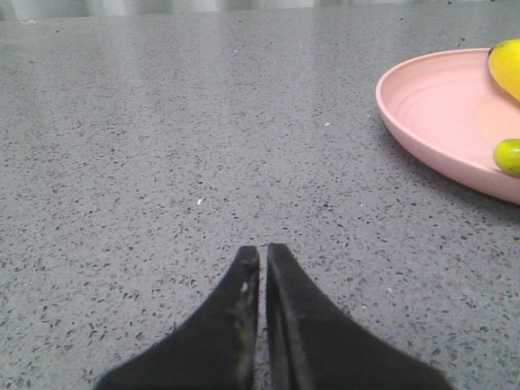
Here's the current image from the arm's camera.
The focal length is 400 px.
(1) What's the move from fingertips to the plate at pixel (439, 114), per gripper axis? Not visible? Then just say "none".
Solution: Looks like 13.0 centimeters right, 1.4 centimeters up and 18.7 centimeters forward.
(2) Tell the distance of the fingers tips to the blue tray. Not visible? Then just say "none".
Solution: none
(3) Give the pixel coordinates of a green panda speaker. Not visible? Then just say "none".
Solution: none
